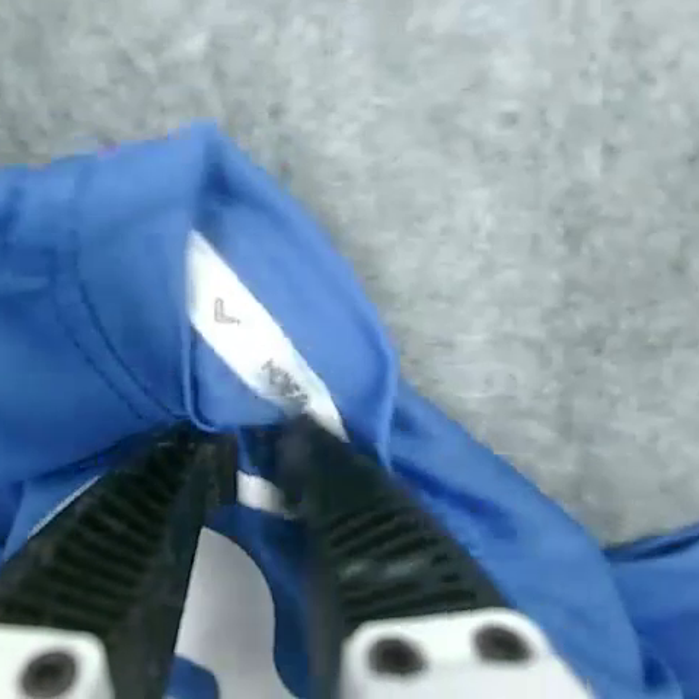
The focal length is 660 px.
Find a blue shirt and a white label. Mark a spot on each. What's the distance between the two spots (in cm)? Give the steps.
Blue shirt: pixel (38, 291), depth ~ 11.0 cm
White label: pixel (257, 357), depth ~ 11.4 cm
Gap in the image plane ~ 3.8 cm
Depth gap = 11.4 - 11.0 = 0.4 cm
Total distance = sqrt(gap in the image plane**2 + depth gap**2) = sqrt(3.8**2 + 0.4**2) = 3.8 cm
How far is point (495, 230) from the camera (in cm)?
11.2
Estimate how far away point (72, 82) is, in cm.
10.2
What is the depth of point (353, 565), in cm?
9.0
